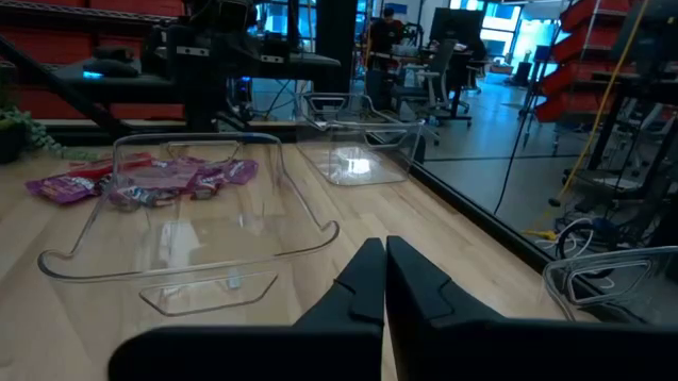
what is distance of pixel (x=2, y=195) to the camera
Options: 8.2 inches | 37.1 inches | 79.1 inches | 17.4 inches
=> 17.4 inches
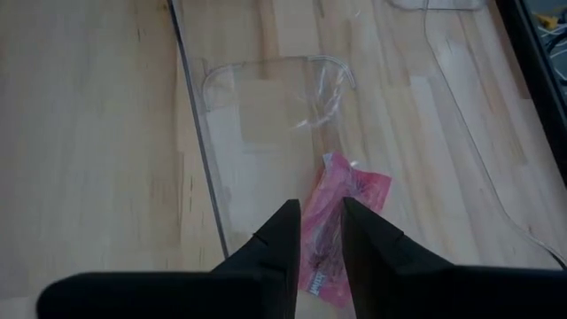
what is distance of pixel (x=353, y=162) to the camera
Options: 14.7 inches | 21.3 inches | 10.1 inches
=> 10.1 inches
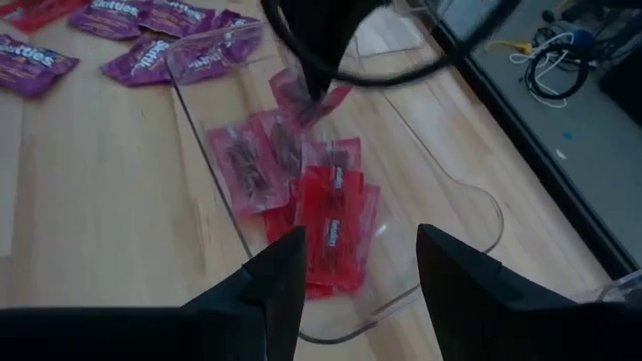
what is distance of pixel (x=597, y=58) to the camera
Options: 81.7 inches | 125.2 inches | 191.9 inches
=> 81.7 inches
